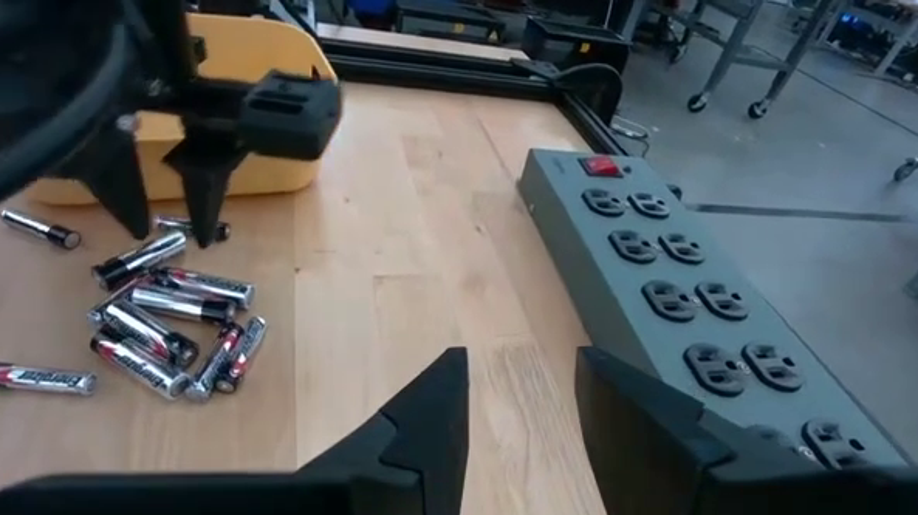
How far sideways must you move the gripper to be aligned with the yellow tray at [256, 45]? No need to be exact.
My estimate is 0.19 m left.

Can you see if the slim dark battery at [220, 356] is left of the fingertips?
yes

Teleop check: in the wrist view, should I jog up or down to line up with the yellow tray, and how far? No need to be exact.
About 0.09 m up.

What side-to-side motion aligns the claw with the small battery at [65, 238]? No need to be exact.
My estimate is 0.24 m left.

